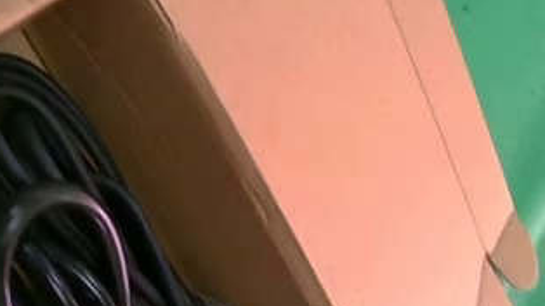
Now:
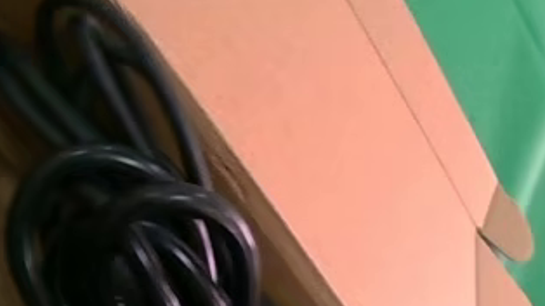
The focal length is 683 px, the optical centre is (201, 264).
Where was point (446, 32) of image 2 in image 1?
[488, 58]
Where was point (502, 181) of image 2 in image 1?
[518, 209]
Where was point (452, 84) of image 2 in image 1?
[484, 111]
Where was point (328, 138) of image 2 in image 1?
[358, 164]
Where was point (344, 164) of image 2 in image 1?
[369, 190]
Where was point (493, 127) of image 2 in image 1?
[518, 157]
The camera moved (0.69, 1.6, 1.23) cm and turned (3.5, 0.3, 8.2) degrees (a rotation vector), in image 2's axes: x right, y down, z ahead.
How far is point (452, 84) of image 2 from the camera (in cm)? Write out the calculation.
Same point in image 1: (484, 111)
Lens distortion: small
Without the rotation = (484, 111) rotated by (-3.5, -0.3, -8.2) degrees = (455, 117)
Shift in y = 117 - 84 = 33 px
Pixels from centre = 117 - 264 = -147 px
Depth = (focal length * move down - pixels from centre * move ahead) / shift = (683 * 1.6 - (-147) * 1.23) / 33 = (1092.8 - (-180.81)) / 33 = 1273.61 / 33 = 38.6 cm
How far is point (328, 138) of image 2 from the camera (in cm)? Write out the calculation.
Same point in image 1: (358, 164)
Lens distortion: small
Without the rotation = (358, 164) rotated by (-3.5, -0.3, -8.2) degrees = (340, 185)
Shift in y = 185 - 138 = 47 px
Pixels from centre = 185 - 264 = -79 px
Depth = (focal length * move down - pixels from centre * move ahead) / shift = (683 * 1.6 - (-79) * 1.23) / 47 = (1092.8 - (-97.17)) / 47 = 1189.97 / 47 = 25.3 cm
